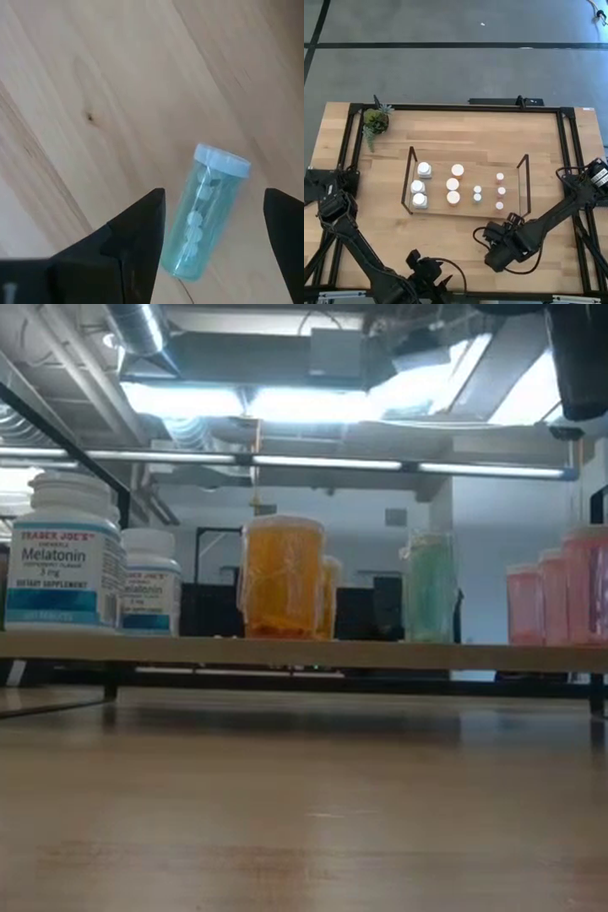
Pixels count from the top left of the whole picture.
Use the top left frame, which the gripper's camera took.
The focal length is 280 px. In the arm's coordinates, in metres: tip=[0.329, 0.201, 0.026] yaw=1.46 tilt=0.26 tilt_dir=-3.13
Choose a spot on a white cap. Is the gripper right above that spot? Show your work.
White cap: pixel (221, 160)
Spot straight below the gripper: (216, 188)
Offset right in the picture ≈ 0.003 m
Offset up in the picture ≈ 0.013 m
Picture right, in the arm's axes = (cos(yaw), sin(yaw)) = (cos(1.46), sin(1.46)) = (0.111, 0.994)
Picture up, in the arm's axes = (-sin(yaw), cos(yaw)) = (-0.994, 0.111)
Move = offset right · picture right + offset up · picture up = 0.003 · (0.111, 0.994) + 0.013 · (-0.994, 0.111) = (-0.013, 0.004) m
Target = tip + move = (0.329, 0.201) + (-0.013, 0.004) = (0.316, 0.205) m
Length of the move = √((-0.013)² + 0.004²) = 0.014 m
Lined up (within 0.02 m)? 0.014 < 0.02, so yes
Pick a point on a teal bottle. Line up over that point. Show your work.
Teal bottle: pixel (202, 214)
Spot straight below the gripper: (216, 188)
Offset right in the picture ≈ -0.007 m
Offset up in the picture ≈ -0.014 m
Picture right, in the arm's axes = (cos(yaw), sin(yaw)) = (cos(1.46), sin(1.46)) = (0.111, 0.994)
Picture up, in the arm's axes = (-sin(yaw), cos(yaw)) = (-0.994, 0.111)
Move = offset right · picture right + offset up · picture up = -0.007 · (0.111, 0.994) + (-0.014) · (-0.994, 0.111) = (0.013, -0.009) m
Target = tip + move = (0.329, 0.201) + (0.013, -0.009) = (0.342, 0.192) m
Length of the move = √(0.013² + (-0.009)²) = 0.016 m
Lined up before the move (within 0.02 m)? 0.016 < 0.02, so yes
